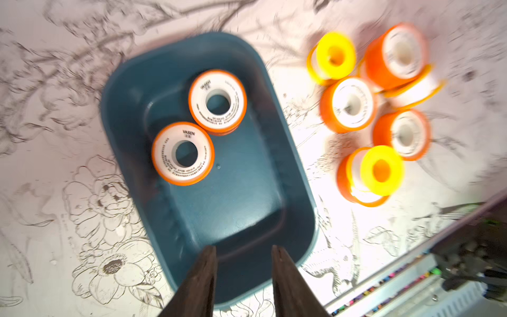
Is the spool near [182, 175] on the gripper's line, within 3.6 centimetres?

No.

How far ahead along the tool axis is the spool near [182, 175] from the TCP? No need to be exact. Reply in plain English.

Along the tool axis, the spool near [182, 175] sits beyond the tool tip by 11 centimetres.

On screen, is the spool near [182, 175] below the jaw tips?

No.

